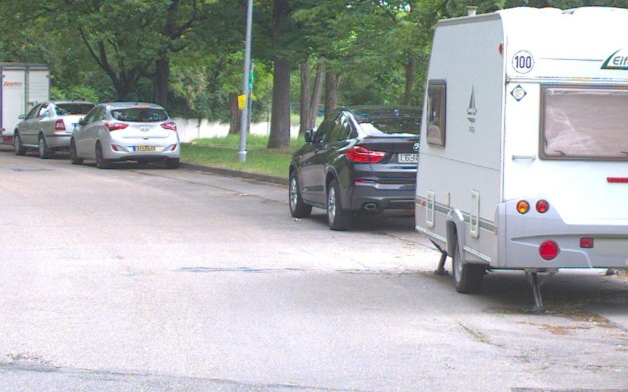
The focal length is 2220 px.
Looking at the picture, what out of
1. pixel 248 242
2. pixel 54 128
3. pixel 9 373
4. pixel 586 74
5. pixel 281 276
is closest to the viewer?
pixel 9 373

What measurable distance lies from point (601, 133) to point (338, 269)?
5105 mm

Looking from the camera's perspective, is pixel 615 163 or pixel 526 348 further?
pixel 615 163

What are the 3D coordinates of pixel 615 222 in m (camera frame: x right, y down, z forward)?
(2.43, 0.21, 17.84)

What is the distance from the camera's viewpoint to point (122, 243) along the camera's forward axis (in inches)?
1029

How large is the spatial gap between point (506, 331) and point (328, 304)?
2165mm

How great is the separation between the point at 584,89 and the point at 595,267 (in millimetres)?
1432

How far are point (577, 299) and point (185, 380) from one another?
6.74 m

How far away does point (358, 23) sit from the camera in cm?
4147

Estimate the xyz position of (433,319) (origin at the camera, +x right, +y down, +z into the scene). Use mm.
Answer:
(939, 972, 17536)

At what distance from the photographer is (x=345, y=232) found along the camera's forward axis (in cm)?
2897

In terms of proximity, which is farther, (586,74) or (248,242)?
(248,242)

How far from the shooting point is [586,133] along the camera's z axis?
17.8 meters

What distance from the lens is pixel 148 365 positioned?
46.2 feet

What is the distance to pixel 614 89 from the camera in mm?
17795

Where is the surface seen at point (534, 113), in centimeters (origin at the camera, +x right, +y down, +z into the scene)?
(177, -66, 1776)

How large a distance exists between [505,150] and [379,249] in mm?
7269

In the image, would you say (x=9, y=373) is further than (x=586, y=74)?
No

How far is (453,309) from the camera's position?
18.4 meters

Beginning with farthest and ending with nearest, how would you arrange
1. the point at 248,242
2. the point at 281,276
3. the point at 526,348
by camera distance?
the point at 248,242, the point at 281,276, the point at 526,348

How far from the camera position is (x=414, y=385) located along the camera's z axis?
1319 centimetres

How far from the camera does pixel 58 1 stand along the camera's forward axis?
5956 centimetres

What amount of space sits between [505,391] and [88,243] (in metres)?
13.5
